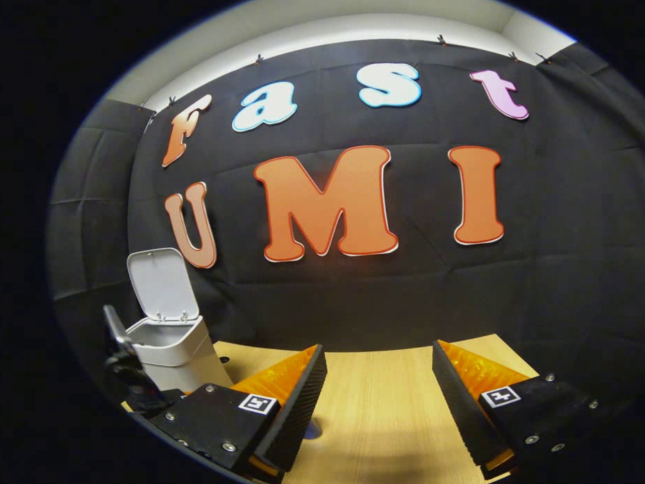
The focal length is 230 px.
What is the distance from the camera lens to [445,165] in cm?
49.4

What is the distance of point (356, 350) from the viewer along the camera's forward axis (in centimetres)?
63.3

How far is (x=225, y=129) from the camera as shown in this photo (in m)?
0.64

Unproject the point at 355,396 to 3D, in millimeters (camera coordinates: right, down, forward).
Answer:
(57, 434, 422)

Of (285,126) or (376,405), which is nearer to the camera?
(376,405)

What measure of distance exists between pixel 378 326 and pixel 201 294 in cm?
63.5

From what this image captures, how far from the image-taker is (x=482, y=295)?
51.1cm

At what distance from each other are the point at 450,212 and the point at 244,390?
589 millimetres

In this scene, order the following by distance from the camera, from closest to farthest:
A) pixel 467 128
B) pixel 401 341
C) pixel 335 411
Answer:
pixel 335 411, pixel 467 128, pixel 401 341

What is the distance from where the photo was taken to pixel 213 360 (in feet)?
1.36

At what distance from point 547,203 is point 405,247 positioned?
0.52 m

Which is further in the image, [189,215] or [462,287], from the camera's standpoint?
[189,215]

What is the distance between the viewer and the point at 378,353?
61.3 cm

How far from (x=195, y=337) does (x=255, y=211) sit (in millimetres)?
418

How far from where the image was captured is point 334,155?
563 millimetres

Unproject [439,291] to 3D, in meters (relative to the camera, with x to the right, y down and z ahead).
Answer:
(0.319, 0.159, 0.540)

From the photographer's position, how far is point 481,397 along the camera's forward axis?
5.1 cm

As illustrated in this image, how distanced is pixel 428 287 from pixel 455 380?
52.5 cm

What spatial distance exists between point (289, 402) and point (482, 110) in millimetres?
832

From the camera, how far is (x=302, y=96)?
0.58 meters

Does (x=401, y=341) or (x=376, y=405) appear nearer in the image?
(x=376, y=405)

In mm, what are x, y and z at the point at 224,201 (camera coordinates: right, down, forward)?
(-319, -144, 656)

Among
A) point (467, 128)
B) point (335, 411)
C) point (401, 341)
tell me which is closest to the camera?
point (335, 411)
